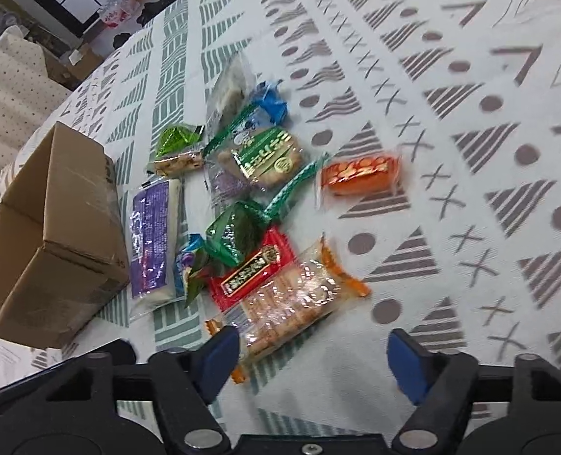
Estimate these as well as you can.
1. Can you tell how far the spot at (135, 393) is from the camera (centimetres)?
Roughly 8.0 cm.
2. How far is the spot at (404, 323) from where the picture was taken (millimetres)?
Estimated at 194 mm.
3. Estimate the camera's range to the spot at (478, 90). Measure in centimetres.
Looks like 21.5 cm.
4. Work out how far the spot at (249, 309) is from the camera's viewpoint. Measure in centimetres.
Close to 22.0 cm.
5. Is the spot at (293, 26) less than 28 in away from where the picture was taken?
yes
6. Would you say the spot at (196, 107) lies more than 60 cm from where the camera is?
no
